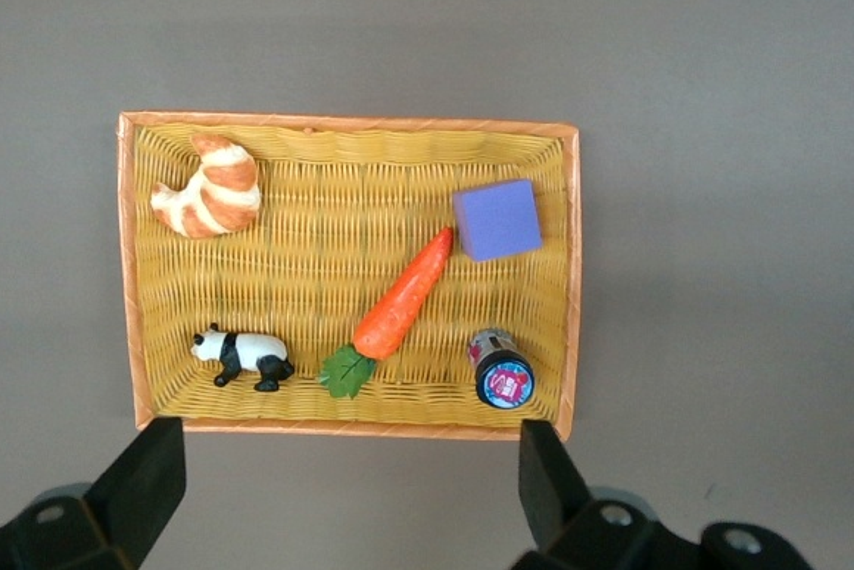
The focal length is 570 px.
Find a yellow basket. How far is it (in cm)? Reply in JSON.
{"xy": [358, 190], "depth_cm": 54.7}
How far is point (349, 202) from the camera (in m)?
0.549
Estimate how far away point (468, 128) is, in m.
0.483
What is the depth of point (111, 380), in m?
0.570
